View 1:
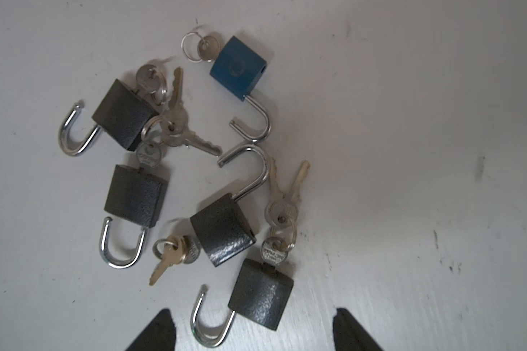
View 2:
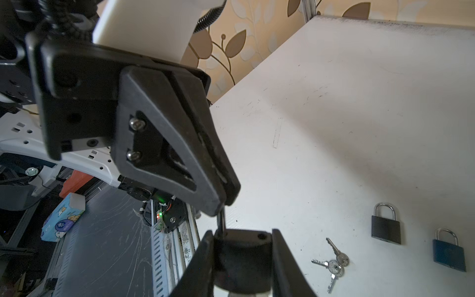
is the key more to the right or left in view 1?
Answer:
left
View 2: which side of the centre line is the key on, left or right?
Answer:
right
